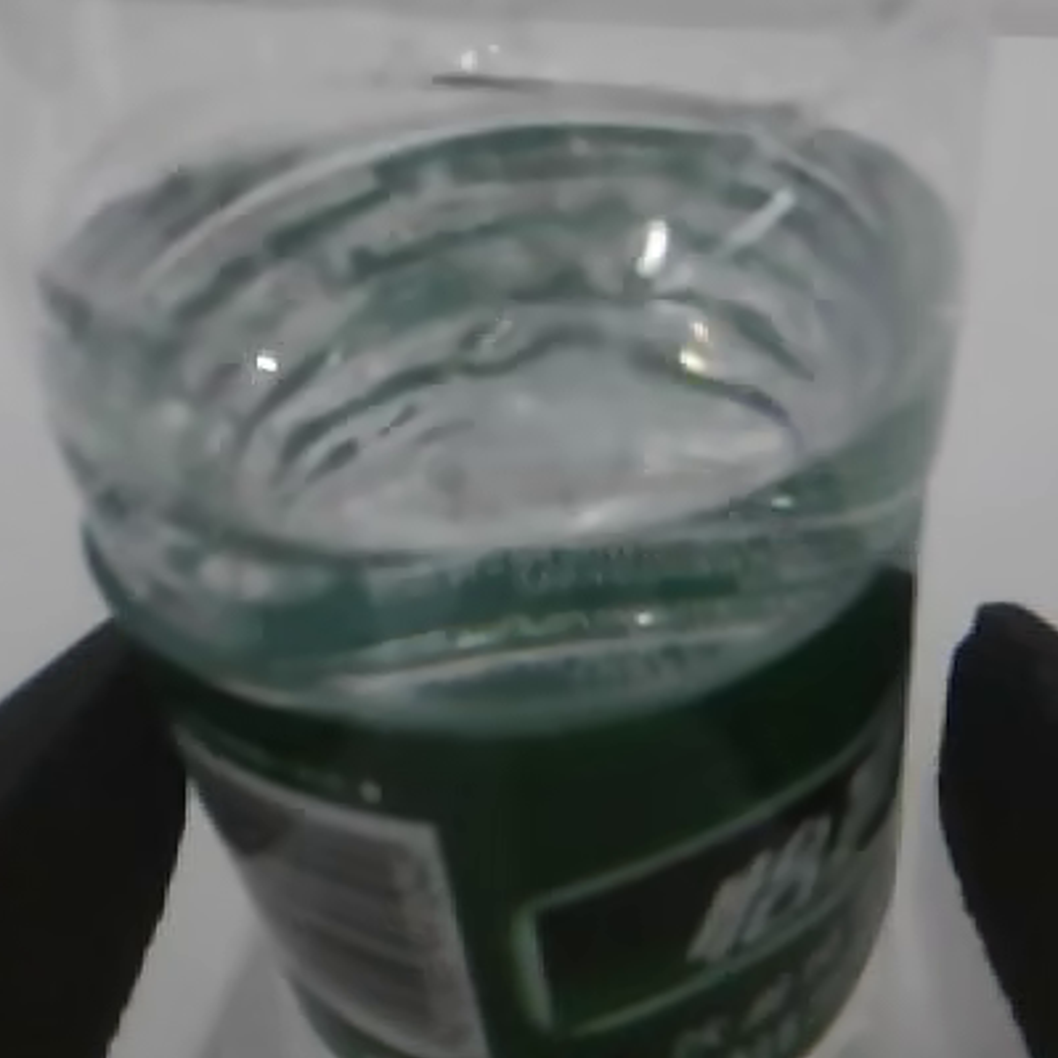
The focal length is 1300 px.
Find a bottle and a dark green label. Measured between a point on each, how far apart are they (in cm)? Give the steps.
Bottle: at (574, 743), depth ≈ 7.3 cm
Dark green label: at (632, 889), depth ≈ 8.2 cm
Offset across the image ≈ 1.2 cm
Depth offset = 8.2 − 7.3 = 0.9 cm
Distance = √(offset across the image² + depth offset²) = √(1.2² + 0.9²) = 1.5 cm
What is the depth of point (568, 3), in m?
0.37
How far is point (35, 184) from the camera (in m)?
0.31
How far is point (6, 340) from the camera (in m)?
0.25
